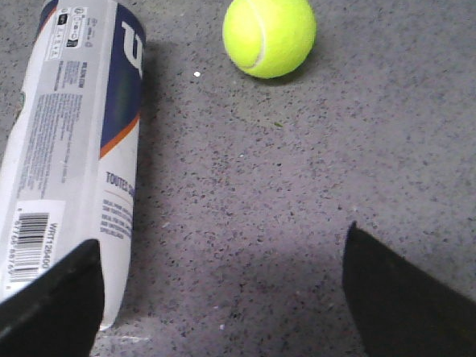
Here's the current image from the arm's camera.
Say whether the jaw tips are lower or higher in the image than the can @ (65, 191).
Lower
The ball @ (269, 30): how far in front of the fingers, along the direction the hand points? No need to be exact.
18 centimeters
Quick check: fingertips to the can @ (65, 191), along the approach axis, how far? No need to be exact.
8 centimeters
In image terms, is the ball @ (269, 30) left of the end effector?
No
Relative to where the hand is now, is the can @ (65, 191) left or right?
Left
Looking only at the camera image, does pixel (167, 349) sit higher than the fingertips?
No
